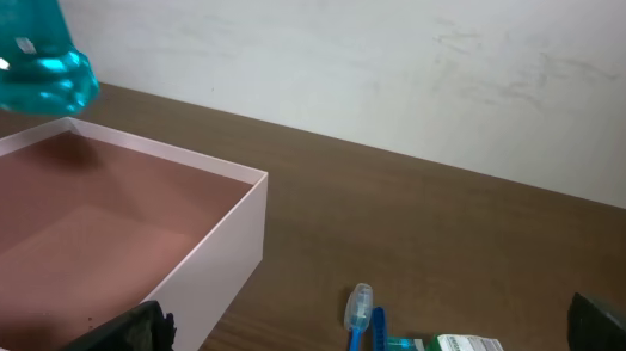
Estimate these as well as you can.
**Sweeping the green packet at (405, 349) closer to the teal mouthwash bottle at (34, 74): fingers go on which side of the green packet at (405, 349), right or left, in the camera view?**
right

**Scanning the image from right to left, is the teal mouthwash bottle at (34, 74) passed before the green packet at (405, 349)?**
no

